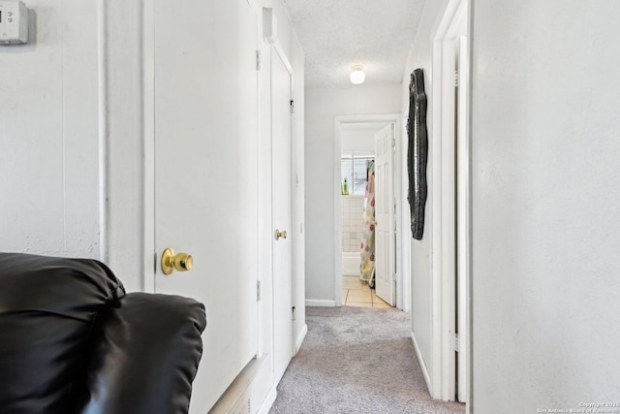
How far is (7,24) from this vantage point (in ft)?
2.43

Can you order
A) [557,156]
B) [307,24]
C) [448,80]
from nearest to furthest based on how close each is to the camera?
[557,156] < [448,80] < [307,24]

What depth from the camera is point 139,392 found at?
43 centimetres

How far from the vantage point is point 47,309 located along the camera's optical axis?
46 cm

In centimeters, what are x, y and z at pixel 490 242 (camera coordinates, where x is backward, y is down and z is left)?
(-113, 12, -58)

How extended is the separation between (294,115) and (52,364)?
248 cm

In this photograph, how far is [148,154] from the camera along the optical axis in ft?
2.83

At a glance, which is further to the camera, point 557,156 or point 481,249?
point 481,249

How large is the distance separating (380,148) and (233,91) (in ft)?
10.6

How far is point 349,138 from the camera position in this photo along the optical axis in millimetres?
6164

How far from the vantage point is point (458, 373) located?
6.79ft

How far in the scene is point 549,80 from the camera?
760 millimetres

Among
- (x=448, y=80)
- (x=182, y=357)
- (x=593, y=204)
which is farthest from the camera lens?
(x=448, y=80)

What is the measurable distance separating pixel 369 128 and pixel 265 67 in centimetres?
432

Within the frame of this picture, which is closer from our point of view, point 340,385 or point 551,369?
point 551,369

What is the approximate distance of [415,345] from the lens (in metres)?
2.82

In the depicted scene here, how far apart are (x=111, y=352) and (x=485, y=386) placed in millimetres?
1185

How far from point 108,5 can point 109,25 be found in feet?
0.14

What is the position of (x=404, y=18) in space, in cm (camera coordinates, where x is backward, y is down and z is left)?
(-263, -141, -71)

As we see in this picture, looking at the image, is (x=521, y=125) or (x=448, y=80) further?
(x=448, y=80)

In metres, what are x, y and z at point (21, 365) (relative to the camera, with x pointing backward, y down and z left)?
(-0.43, 0.19, 0.35)

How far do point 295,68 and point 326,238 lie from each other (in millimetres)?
1955

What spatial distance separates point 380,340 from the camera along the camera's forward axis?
3006 millimetres
